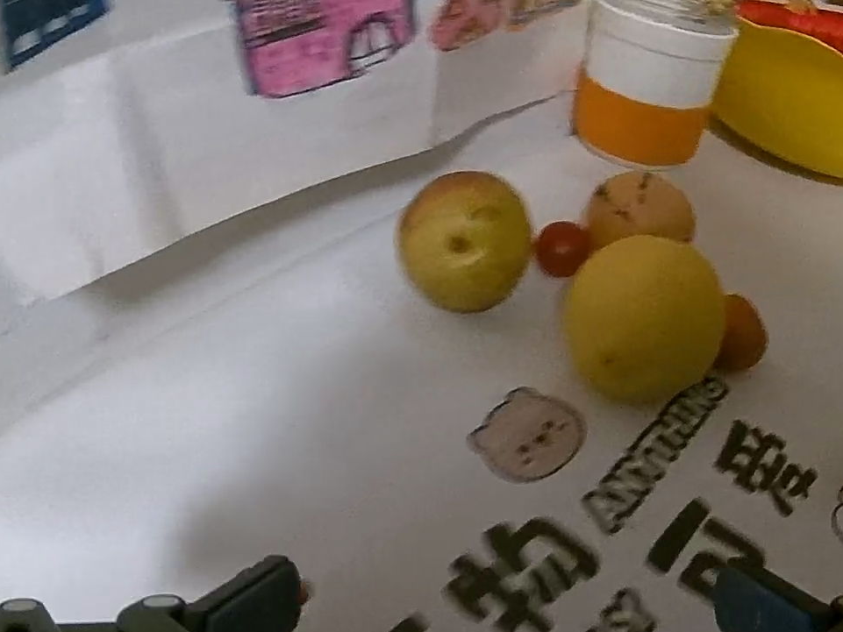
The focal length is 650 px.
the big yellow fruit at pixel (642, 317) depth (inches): 8.0
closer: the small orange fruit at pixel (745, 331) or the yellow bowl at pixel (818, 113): small orange fruit
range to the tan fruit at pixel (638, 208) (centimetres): 25.6
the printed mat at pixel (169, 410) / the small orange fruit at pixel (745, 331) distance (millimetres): 212
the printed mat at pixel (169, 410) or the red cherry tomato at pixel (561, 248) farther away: red cherry tomato
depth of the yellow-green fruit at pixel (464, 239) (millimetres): 219
